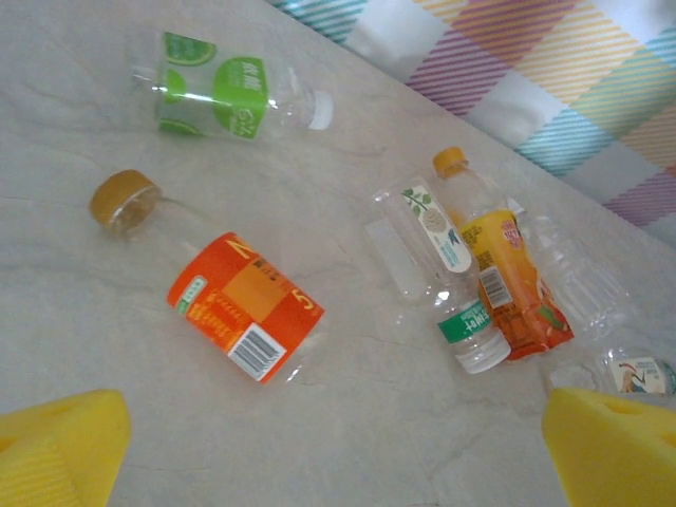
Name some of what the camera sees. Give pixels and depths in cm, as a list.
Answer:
- green-label bottle (217, 90): 28.9 cm
- red-label bottle (245, 320): 22.6 cm

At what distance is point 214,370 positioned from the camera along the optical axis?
26.2 centimetres

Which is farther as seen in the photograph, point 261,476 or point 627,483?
point 261,476

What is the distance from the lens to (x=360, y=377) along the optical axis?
0.305 metres

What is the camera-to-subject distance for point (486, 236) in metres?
0.359

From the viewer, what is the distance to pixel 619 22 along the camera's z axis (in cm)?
40.5

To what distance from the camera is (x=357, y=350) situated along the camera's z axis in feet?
1.028

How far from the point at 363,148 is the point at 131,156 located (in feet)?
0.697

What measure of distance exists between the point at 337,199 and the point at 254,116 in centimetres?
10.1

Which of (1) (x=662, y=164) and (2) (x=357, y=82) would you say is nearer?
(2) (x=357, y=82)

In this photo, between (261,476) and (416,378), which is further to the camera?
(416,378)

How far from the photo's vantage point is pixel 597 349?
44.0 cm

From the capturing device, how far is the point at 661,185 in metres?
0.556

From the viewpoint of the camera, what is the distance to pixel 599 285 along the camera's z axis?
14.79 inches

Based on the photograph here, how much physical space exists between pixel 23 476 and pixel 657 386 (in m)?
0.462

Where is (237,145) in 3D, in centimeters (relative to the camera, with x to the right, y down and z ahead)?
(-7.9, -9.1, 34.3)

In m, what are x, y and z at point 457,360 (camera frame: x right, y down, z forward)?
(0.107, 0.090, 0.352)

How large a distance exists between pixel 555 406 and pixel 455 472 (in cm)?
25.6
